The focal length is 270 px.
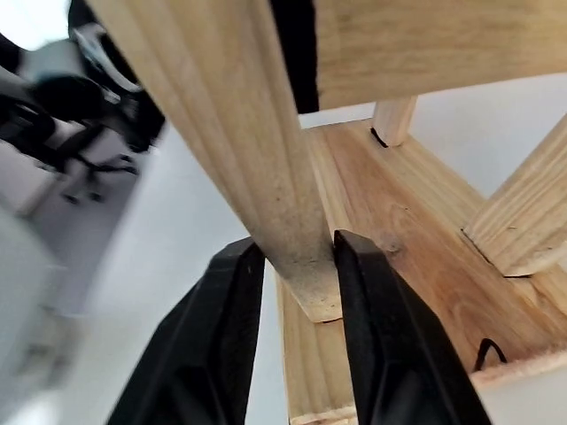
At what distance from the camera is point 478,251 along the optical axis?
0.159 meters

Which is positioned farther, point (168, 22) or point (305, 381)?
point (305, 381)

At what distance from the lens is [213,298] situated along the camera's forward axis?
6.3 centimetres

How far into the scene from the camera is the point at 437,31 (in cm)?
4.5

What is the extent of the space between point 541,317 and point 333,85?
15.5 cm

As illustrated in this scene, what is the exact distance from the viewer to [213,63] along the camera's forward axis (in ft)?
0.149

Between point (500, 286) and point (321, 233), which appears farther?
point (500, 286)

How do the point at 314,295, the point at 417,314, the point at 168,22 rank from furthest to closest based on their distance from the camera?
the point at 314,295 → the point at 417,314 → the point at 168,22

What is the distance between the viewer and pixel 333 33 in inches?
1.75

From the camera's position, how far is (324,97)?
0.052m

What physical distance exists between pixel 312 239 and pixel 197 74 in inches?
2.04

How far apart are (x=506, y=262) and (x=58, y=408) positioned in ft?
1.062

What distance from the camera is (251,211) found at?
0.069 metres

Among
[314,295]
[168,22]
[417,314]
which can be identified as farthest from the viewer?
[314,295]

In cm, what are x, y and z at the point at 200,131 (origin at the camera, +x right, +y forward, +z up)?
(-1.8, 5.4, 1.9)

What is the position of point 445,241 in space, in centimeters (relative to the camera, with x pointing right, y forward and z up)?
(9.8, 17.1, -1.0)

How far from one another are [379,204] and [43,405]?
305mm

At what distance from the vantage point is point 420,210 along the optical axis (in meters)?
0.195

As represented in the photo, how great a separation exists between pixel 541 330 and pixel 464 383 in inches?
4.48

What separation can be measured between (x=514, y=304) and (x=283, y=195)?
142mm

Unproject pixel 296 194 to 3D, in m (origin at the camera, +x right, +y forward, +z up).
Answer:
(0.002, 0.067, 0.008)

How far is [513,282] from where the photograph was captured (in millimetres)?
143

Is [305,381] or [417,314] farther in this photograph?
[305,381]
